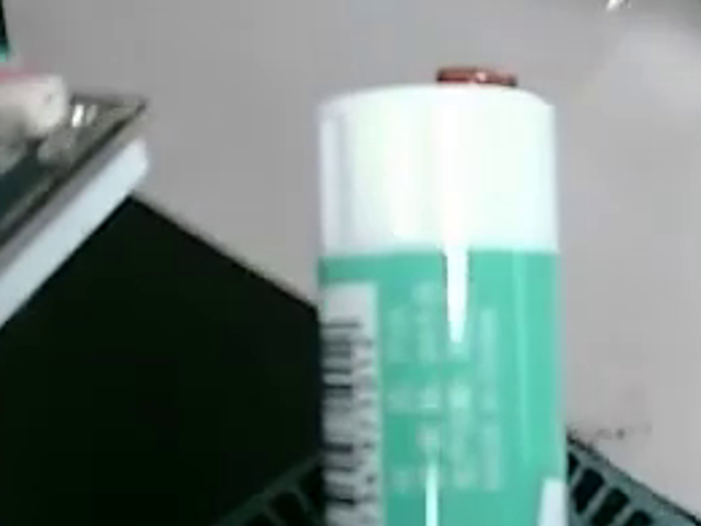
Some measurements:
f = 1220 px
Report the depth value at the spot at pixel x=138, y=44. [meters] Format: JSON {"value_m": 0.634}
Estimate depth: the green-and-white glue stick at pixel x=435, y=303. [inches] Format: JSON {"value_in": 4.1}
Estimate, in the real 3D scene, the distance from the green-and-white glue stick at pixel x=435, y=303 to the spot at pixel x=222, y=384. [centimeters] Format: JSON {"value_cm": 51.3}
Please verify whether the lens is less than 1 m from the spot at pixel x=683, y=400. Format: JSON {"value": true}
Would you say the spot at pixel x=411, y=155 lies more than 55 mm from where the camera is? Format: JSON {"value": true}
